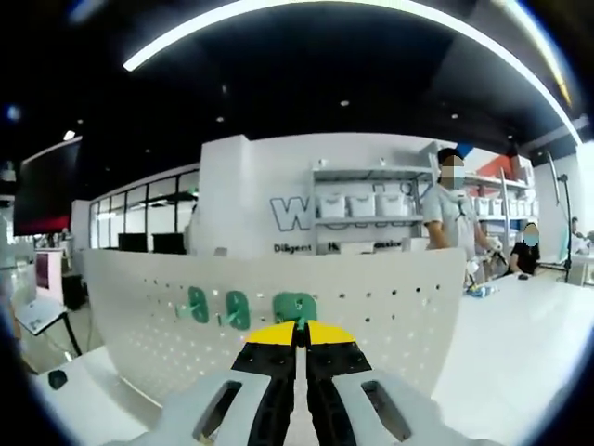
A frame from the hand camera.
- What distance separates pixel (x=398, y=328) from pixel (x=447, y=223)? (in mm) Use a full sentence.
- The distance of pixel (x=398, y=328) from pixel (x=447, y=223) is about 1270 millimetres.
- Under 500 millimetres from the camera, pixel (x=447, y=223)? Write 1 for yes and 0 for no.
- 0
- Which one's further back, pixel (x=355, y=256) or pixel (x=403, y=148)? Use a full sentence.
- Comparing pixel (x=403, y=148) and pixel (x=355, y=256), the more distant object is pixel (x=403, y=148).
